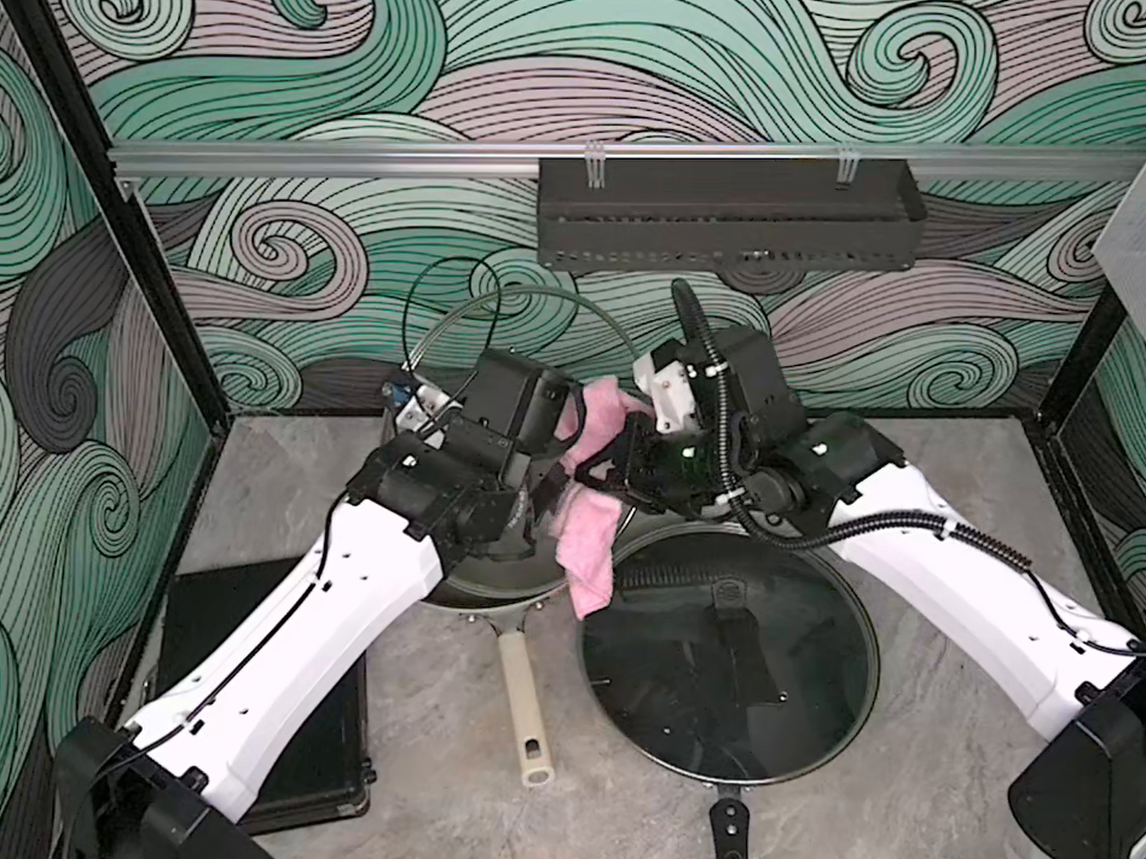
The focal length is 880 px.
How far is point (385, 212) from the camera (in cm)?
104.6
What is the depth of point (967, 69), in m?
0.913
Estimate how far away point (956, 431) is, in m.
1.223
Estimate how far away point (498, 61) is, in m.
0.910
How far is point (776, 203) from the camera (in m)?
0.975
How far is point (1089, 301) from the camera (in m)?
1.135
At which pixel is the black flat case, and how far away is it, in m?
(322, 754), 0.494 m
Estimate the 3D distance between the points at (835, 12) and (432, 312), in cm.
59.0
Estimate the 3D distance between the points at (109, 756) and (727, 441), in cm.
40.7
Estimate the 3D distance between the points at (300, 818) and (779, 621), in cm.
60.9
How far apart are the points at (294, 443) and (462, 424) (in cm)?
69.9
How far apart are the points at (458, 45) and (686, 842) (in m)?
0.833
